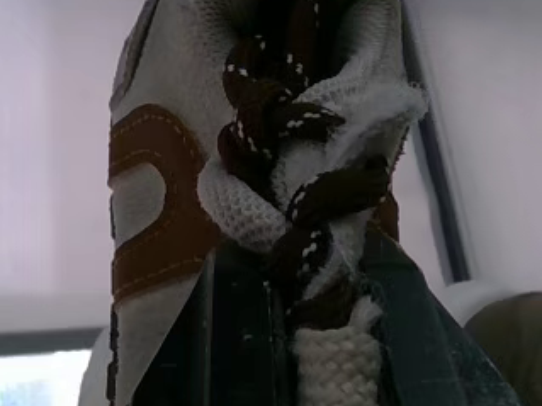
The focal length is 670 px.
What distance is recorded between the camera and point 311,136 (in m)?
0.080

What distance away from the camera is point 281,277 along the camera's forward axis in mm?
74

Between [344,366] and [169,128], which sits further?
[169,128]

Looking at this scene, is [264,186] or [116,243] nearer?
[264,186]

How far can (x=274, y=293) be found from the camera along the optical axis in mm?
73

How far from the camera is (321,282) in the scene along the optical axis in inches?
2.83

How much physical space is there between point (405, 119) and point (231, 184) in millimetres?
22

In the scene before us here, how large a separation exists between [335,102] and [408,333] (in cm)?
2.9

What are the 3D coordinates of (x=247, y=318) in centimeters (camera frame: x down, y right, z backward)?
(1.2, -0.2, -6.9)

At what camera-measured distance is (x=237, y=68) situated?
0.289 ft

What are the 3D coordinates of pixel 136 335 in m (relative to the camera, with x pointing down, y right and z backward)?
(0.021, -0.022, -0.108)

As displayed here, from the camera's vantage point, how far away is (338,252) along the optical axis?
0.073 m

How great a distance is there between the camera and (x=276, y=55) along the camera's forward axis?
3.68 inches

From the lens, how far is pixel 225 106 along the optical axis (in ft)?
0.295

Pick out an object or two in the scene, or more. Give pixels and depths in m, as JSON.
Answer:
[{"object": "shoe", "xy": [265, 89], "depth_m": 0.083}]
